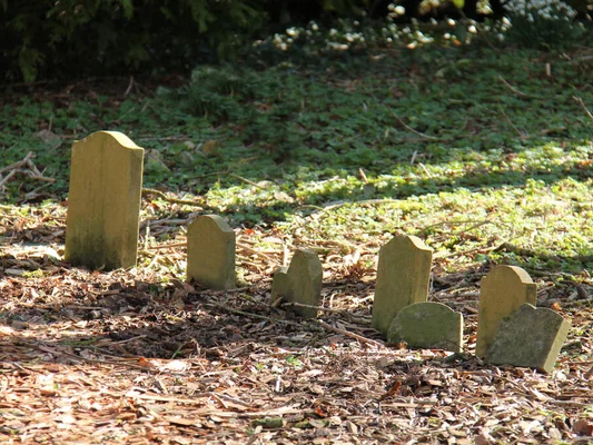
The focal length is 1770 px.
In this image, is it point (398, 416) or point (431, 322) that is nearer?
point (398, 416)

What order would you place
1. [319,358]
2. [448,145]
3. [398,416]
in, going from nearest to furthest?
1. [398,416]
2. [319,358]
3. [448,145]

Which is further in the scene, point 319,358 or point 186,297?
point 186,297

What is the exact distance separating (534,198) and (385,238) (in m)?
2.10

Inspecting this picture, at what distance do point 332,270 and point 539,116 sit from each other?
787cm

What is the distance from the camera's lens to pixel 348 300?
33.2ft

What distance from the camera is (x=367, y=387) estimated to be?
7.10m

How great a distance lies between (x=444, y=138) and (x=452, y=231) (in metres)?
4.88

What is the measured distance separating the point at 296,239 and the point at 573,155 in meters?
4.98

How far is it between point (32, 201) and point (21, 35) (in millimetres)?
4722

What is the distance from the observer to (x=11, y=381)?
7.13 m

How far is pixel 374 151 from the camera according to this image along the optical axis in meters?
16.8

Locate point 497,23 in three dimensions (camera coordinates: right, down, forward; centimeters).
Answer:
(271, -267, 2379)

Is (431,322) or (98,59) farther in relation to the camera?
(98,59)

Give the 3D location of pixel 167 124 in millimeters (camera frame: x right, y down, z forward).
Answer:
(-1303, -994, 17825)

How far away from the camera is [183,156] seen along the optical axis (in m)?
16.2

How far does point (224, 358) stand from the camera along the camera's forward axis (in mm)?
7956

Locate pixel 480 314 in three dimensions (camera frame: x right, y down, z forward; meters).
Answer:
(0.85, 0.42, 8.17)

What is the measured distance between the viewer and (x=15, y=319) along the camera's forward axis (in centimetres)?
902

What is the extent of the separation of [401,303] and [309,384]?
1667 millimetres

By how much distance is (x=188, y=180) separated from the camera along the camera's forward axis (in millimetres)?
15225

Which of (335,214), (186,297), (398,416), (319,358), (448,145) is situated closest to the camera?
(398,416)

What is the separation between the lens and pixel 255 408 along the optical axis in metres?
6.75
